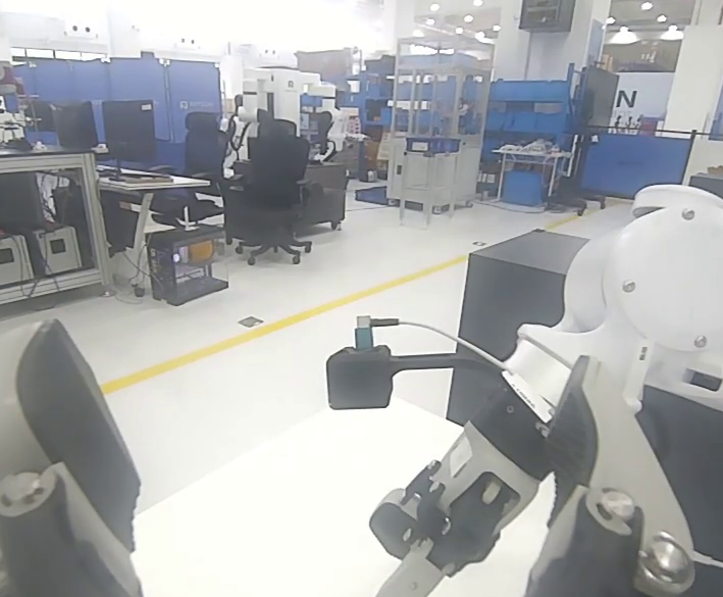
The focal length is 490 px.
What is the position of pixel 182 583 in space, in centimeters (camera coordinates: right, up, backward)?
(-21.9, -34.7, -55.0)

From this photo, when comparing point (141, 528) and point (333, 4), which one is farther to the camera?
point (333, 4)

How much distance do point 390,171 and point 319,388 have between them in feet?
13.87

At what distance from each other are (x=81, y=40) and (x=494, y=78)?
5088mm

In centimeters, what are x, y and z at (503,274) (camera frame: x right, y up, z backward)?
(30.2, 5.1, -106.4)

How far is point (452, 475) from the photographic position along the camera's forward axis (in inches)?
11.10

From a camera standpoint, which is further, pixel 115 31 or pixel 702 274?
pixel 115 31

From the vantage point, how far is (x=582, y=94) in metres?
6.04

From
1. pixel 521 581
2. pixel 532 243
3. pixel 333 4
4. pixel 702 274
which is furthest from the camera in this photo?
pixel 333 4

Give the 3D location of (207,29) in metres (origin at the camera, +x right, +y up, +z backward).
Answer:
(-2.060, 3.601, -6.586)

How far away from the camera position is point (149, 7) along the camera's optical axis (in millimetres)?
6116

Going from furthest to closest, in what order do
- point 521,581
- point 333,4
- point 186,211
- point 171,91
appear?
1. point 333,4
2. point 171,91
3. point 186,211
4. point 521,581

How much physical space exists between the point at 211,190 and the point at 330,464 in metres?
3.86

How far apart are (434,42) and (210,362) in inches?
241.03

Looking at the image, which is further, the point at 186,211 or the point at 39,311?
the point at 186,211

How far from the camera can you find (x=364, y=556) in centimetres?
61.0

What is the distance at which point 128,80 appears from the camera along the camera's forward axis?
4231mm

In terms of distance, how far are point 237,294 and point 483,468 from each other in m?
3.25

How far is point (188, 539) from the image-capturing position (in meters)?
0.61

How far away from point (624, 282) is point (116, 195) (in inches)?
138.08

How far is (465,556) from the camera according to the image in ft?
0.90

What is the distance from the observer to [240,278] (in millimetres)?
3722

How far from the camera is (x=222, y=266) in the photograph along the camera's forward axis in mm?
3969
